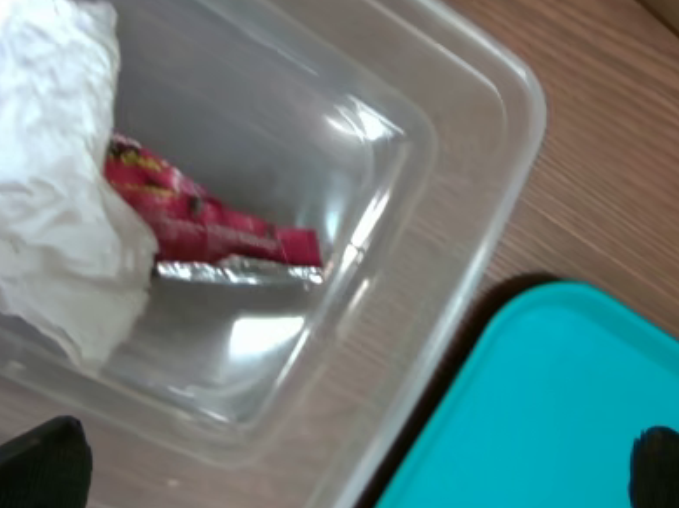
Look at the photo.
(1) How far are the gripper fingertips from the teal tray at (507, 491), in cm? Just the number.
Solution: 24.2
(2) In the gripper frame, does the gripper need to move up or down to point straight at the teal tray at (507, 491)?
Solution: down
